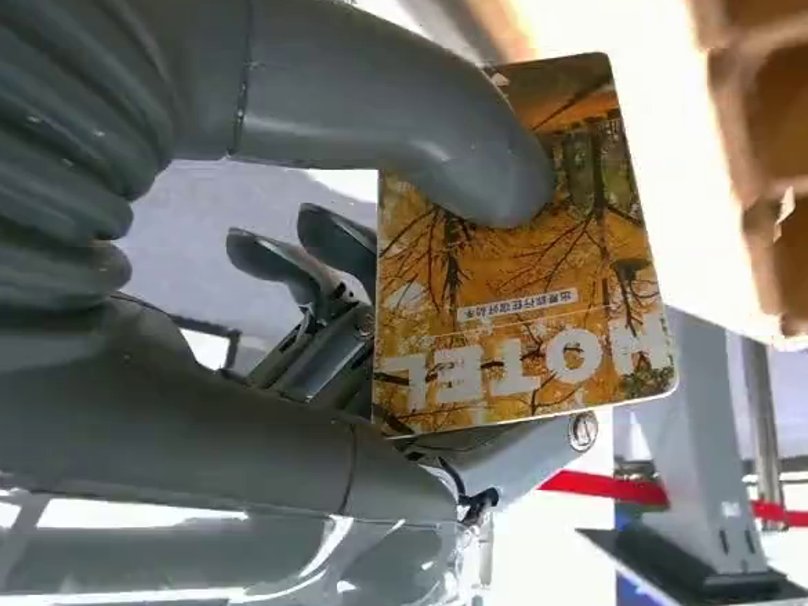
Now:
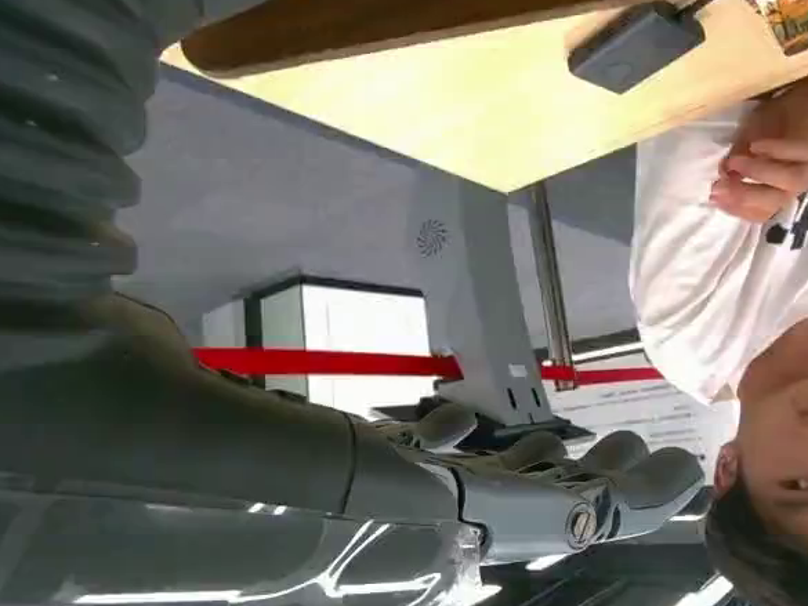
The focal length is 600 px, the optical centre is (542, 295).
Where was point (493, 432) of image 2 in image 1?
[704, 580]
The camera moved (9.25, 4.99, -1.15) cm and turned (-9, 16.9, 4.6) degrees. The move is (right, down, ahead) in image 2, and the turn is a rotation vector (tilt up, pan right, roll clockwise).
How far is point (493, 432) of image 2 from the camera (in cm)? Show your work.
Match in image 1: (704, 580)
Lens distortion: small
With the camera's turn undone = (704, 580) rotated by (9, -16.9, -4.6) degrees = (536, 458)
Disparity in x = 536 - 493 = 43 px
Pixels from centre = 536 - 542 = -6 px
Depth = (focal length · move right - pixels from centre · move ahead) / disparity = (600 · 9.25 - (-6) · (-1.15)) / 43 = (5550 - 6.9) / 43 = 5543.1 / 43 = 128.9 cm
